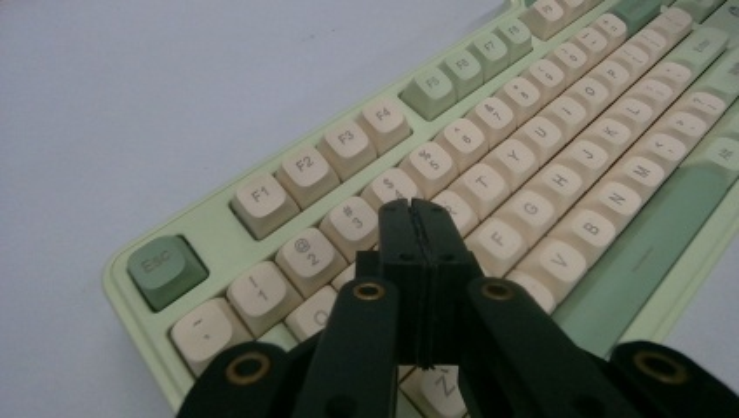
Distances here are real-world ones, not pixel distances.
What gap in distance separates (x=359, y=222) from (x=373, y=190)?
1.3 centimetres

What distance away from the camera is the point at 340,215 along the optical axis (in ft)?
0.421

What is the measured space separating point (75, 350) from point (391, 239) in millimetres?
133

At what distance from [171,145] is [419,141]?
126 millimetres

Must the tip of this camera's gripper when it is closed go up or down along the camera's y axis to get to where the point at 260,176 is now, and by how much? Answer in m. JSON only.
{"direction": "up", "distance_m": 0.019}

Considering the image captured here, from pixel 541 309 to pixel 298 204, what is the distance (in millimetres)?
93

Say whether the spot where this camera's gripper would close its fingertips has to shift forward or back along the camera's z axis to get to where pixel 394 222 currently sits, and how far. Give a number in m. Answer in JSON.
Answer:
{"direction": "back", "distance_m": 0.021}

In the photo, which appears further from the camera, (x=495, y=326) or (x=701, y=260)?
(x=701, y=260)

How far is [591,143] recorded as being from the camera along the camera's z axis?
0.502ft

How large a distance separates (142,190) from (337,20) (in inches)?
6.36

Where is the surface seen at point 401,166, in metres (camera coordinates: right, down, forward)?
(0.012, -0.016, 0.143)

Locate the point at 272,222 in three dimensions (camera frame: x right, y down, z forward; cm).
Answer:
(-3.3, 0.4, 13.0)

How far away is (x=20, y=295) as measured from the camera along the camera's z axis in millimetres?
149

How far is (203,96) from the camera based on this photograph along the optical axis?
8.26 inches

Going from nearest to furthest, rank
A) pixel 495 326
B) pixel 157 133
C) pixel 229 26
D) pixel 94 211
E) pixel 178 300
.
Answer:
1. pixel 495 326
2. pixel 178 300
3. pixel 94 211
4. pixel 157 133
5. pixel 229 26

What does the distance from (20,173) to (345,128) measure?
0.540 ft

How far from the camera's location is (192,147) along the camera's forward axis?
0.625 ft

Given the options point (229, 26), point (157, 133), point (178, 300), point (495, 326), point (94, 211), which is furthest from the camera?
point (229, 26)

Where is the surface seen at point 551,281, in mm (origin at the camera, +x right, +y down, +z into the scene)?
(59, 23, 122)

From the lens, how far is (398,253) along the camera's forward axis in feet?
0.262

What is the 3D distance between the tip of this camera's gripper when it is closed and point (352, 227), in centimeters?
2.0

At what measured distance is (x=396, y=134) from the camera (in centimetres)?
15.0

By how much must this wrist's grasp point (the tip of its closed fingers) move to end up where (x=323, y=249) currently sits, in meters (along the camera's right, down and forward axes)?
(-0.025, 0.006, 0.009)

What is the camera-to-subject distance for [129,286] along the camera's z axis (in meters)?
0.121

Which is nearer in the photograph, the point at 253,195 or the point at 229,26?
the point at 253,195

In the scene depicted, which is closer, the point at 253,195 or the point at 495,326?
the point at 495,326

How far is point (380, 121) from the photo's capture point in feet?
0.486
